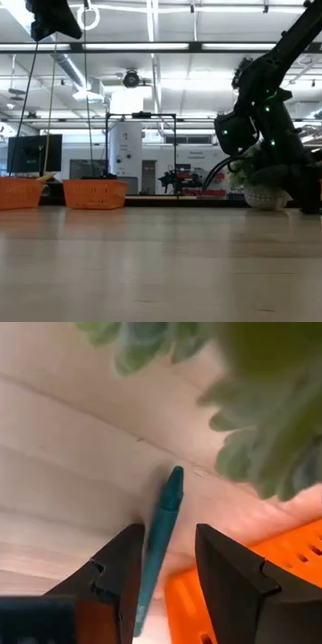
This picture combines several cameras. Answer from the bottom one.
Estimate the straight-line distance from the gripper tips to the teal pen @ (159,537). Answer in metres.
0.006 metres
